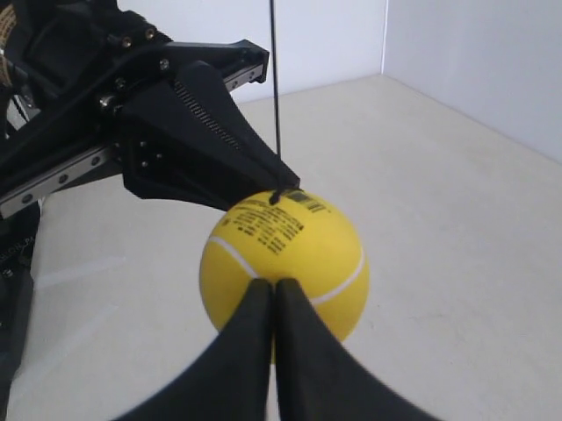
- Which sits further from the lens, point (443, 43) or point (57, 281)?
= point (443, 43)
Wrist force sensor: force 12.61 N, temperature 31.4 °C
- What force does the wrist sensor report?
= The wrist sensor reports a force of 12.61 N.
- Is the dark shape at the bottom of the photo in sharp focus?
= No, the dark shape at the bottom of the photo is blurred.
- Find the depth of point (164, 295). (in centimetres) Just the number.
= 44.9
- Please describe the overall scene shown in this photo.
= A black mechanical hand reaches in from the left, with its fingers at a yellow ball marked with white curved lines. A blurred dark shape rises from the bottom of the view in front of the ball. The background is a plain, pale surface.
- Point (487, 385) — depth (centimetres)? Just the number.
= 34.3
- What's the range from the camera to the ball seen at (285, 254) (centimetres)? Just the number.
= 11.7
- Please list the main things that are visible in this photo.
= The photo shows a black mechanical hand, a yellow ball with white lines, a blurred dark shape in the foreground and a pale surface.
